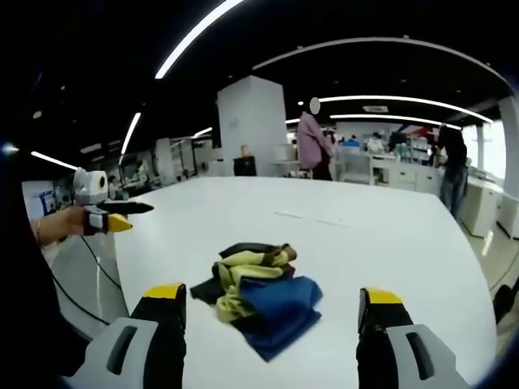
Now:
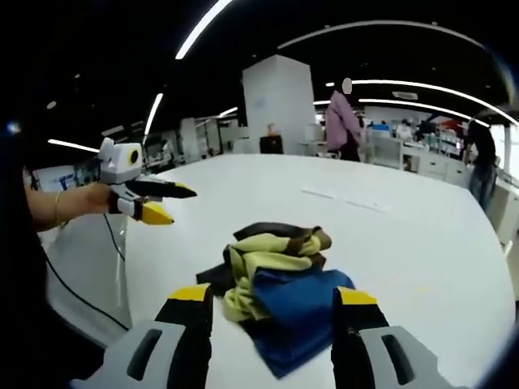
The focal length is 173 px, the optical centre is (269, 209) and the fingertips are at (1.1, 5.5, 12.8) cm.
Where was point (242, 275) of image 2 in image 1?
[230, 284]
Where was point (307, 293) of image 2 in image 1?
[282, 293]
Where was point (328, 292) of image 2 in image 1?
[298, 292]
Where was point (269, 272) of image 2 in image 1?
[251, 279]
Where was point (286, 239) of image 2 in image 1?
[261, 254]
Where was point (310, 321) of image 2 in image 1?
[286, 314]
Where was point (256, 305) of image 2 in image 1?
[243, 305]
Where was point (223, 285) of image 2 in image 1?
[214, 294]
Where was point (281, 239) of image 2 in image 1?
[258, 254]
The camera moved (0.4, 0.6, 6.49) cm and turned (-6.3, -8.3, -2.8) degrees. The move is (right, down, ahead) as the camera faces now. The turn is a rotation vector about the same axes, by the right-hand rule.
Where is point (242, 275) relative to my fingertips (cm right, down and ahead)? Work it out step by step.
Match in image 1: (230, 284)
Lens distortion: too large to triangulate
Estimated depth ≈ 20.2 cm
Right of the camera ≈ -3.4 cm
Down from the camera ≈ 8.4 cm
From the fingertips = (right, down, depth) - fingertips = (-3.4, 8.4, 20.2) - (1.1, 5.5, 12.8) = (-4.5, 2.9, 7.4) cm
Would the fingertips close on that exact spot? no
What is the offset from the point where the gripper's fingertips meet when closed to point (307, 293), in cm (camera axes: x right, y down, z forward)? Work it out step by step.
Match in image 1: (282, 293)
Lens distortion: small
Without the rotation = (282, 293) rotated by (6.3, 8.3, 2.8) degrees = (303, 273)
Parallax in y = 273 - 293 = -20 px
Pixels from centre = 273 - 209 = 64 px
Depth = (focal length * move down - pixels from centre * move ahead) / parallax = (173 * 0.6 - 64 * 6.49) / (-20) = (103.8 - 415.36) / (-20) = -311.56 / (-20) = 15.6 cm
Right of the camera ≈ 3.9 cm
Down from the camera ≈ 8.5 cm
From the fingertips = (right, down, depth) - fingertips = (3.9, 8.5, 15.6) - (1.1, 5.5, 12.8) = (2.8, 3.0, 2.8) cm
Would the fingertips close on that exact spot? no
